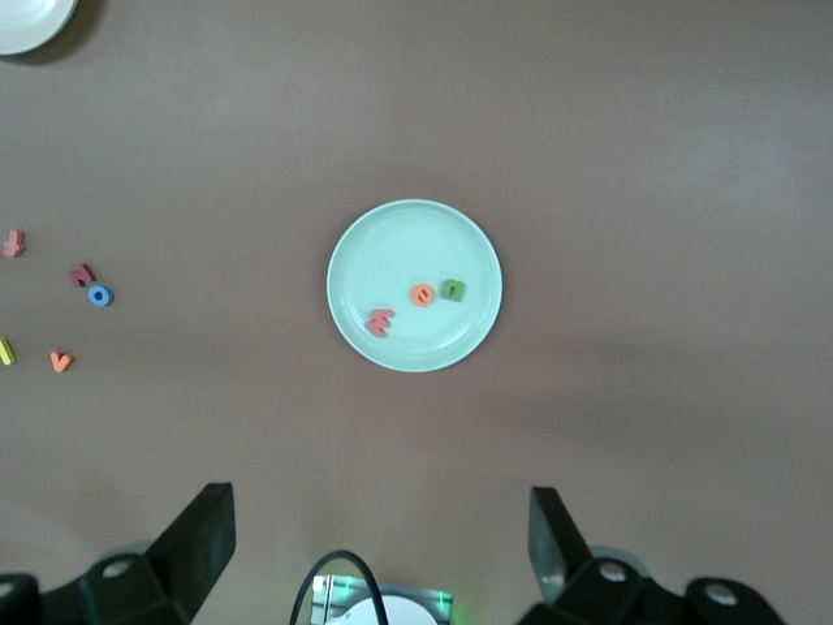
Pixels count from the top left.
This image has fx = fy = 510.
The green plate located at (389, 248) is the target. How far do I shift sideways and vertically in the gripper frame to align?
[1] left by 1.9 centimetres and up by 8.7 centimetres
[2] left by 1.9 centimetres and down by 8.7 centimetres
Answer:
1
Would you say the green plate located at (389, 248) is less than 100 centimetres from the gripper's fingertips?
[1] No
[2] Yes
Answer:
2
